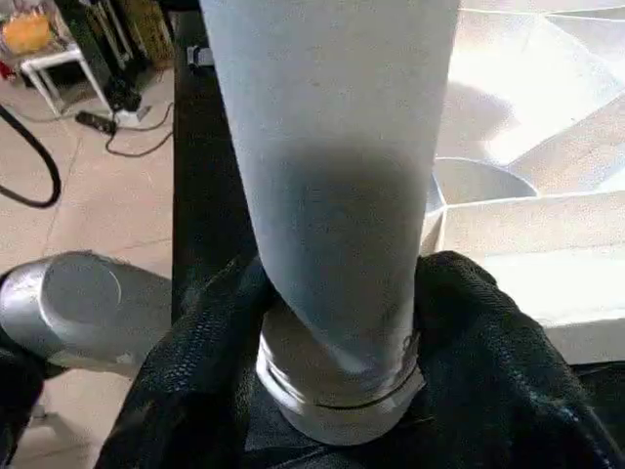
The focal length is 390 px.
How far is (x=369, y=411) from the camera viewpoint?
124 mm

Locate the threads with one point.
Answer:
(332, 392)

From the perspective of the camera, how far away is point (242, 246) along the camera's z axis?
0.223 metres

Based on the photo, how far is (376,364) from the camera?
0.112m

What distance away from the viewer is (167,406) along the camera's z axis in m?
0.064

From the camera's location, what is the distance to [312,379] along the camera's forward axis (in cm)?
11.3

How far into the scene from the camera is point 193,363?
0.069 meters
